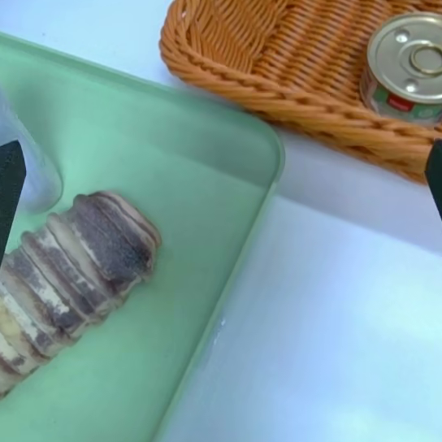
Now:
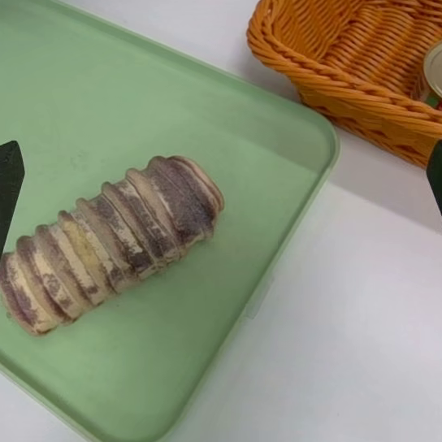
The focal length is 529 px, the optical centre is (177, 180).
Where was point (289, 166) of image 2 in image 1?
[232, 183]
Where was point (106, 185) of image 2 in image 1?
[25, 236]
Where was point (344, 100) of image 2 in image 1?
[276, 112]
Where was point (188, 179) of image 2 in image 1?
[114, 219]
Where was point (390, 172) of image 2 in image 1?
[345, 176]
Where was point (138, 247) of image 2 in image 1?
[64, 306]
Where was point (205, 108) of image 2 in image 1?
[137, 125]
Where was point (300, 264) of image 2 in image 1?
[253, 296]
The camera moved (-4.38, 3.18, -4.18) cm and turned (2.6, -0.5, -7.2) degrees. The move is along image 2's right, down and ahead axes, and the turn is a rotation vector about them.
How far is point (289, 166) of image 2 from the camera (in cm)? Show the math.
Same point in image 1: (232, 183)
Lens distortion: small
Without the rotation = (232, 183) rotated by (-2.6, 0.5, 7.2) degrees = (234, 214)
Parallax in x = 234 − 289 = -55 px
Pixels from centre = 234 − 177 = 57 px
Depth = (focal length × move right − pixels from centre × move ahead) / parallax = (529 × (-4.38) − 57 × (-4.18)) / (-55) = (-2317.02 − (-238.26)) / (-55) = -2078.76 / (-55) = 37.8 cm
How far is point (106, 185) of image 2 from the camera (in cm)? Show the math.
Same point in image 1: (25, 236)
Lens distortion: small
Without the rotation = (25, 236) rotated by (-2.6, 0.5, 7.2) degrees = (22, 241)
Parallax in x = 22 − 106 = -84 px
Pixels from centre = 22 − 177 = -155 px
Depth = (focal length × move right − pixels from centre × move ahead) / parallax = (529 × (-4.38) − (-155) × (-4.18)) / (-84) = (-2317.02 − 647.9) / (-84) = -2964.92 / (-84) = 35.3 cm
